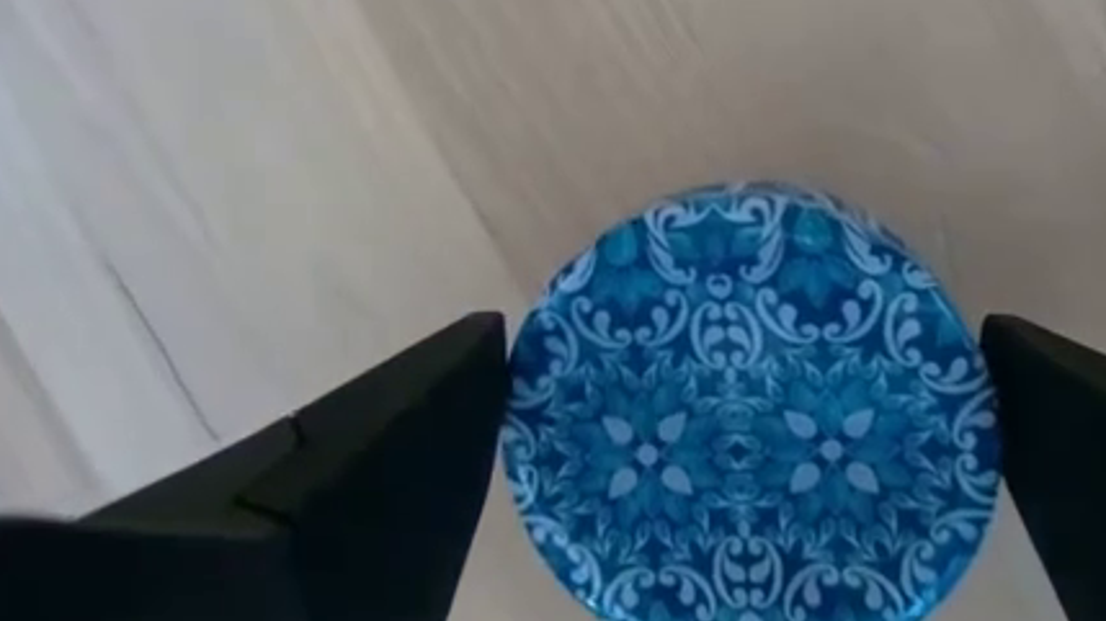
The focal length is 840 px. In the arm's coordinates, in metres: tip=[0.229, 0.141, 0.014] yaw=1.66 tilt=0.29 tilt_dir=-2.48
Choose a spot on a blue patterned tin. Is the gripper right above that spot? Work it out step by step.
Blue patterned tin: at (741, 426)
Spot straight below the gripper: (755, 349)
Error right in the picture ≈ -0.002 m
Error up in the picture ≈ -0.007 m
Picture right, in the arm's axes = (cos(yaw), sin(yaw)) = (cos(1.66), sin(1.66)) = (-0.089, 0.996)
Picture up, in the arm's axes = (-sin(yaw), cos(yaw)) = (-0.996, -0.089)
Move = error right × picture right + error up × picture up = -0.002 × (-0.089, 0.996) + (-0.007) × (-0.996, -0.089) = (0.007, -0.001) m
Goal = tip + move = (0.229, 0.141) + (0.007, -0.001) = (0.236, 0.140) m
Length of the move = √(0.007² + (-0.001)²) = 0.007 m
Lined up (within 0.02 m)? 0.007 < 0.02, so yes
